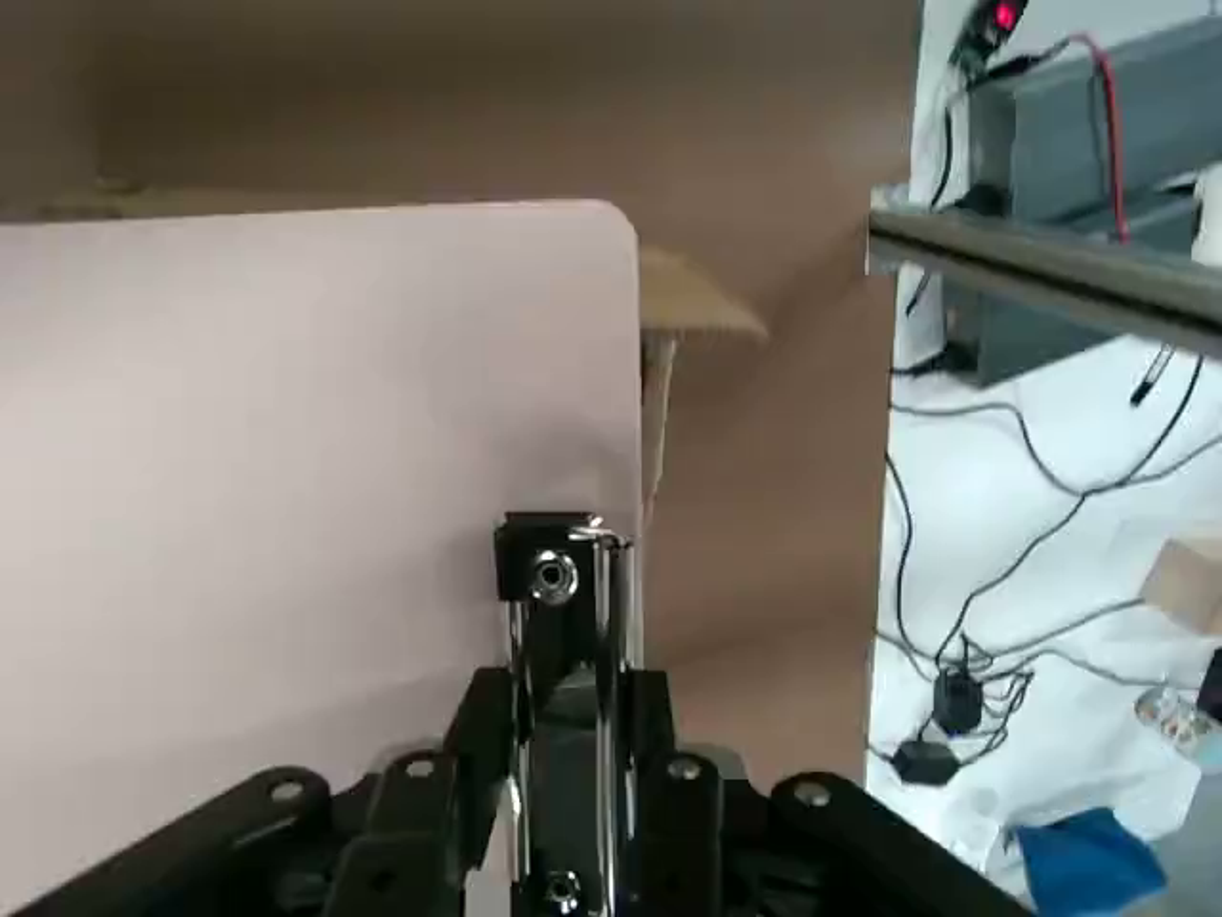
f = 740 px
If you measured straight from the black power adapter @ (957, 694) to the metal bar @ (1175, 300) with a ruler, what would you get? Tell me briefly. 707 mm
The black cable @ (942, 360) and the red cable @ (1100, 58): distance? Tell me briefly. Approximately 275 mm.
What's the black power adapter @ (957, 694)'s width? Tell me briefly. roughly 64 mm
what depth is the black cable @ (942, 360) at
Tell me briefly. Approximately 735 mm.
